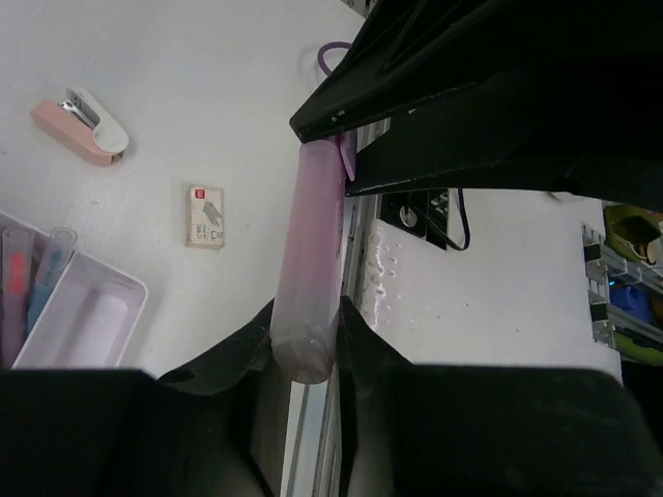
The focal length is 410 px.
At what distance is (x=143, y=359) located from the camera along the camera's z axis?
0.314 meters

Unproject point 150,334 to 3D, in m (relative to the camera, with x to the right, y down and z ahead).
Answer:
(-0.141, 0.064, 0.321)

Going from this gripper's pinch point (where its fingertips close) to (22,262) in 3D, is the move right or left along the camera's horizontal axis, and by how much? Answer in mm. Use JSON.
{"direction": "left", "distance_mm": 160}

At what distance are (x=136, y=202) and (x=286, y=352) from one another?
0.980ft

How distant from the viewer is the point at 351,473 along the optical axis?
68 millimetres

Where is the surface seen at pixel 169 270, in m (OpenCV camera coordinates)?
(-0.134, 0.014, 0.342)

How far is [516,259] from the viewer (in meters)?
0.637

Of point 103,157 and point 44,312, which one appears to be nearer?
point 44,312

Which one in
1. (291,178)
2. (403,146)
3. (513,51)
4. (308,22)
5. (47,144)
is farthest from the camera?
(308,22)

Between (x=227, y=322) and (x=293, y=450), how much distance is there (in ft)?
0.431

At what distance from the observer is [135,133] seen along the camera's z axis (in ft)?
1.161

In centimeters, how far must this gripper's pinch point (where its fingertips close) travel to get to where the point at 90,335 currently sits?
22.8

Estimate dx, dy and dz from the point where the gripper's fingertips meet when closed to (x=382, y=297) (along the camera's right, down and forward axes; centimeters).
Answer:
(6.9, 3.3, 31.6)

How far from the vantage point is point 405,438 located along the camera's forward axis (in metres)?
0.031

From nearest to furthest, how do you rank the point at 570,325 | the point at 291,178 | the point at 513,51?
the point at 513,51
the point at 291,178
the point at 570,325

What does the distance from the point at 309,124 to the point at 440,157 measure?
0.044 meters

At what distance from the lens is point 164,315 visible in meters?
0.330

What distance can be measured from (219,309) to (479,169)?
0.284 meters

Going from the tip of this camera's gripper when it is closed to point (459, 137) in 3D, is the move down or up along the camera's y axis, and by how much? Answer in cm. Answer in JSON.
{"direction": "up", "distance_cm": 5.5}

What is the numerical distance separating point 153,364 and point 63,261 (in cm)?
12.6

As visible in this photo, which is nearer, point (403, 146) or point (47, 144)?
point (403, 146)

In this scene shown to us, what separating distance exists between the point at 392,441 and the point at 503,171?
0.350 ft

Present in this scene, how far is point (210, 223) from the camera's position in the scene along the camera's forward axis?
359 millimetres

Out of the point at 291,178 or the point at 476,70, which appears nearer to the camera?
the point at 476,70

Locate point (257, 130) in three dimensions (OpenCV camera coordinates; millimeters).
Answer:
(-74, -130, 426)

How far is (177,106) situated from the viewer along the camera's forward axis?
382 mm

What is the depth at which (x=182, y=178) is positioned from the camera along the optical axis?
368mm
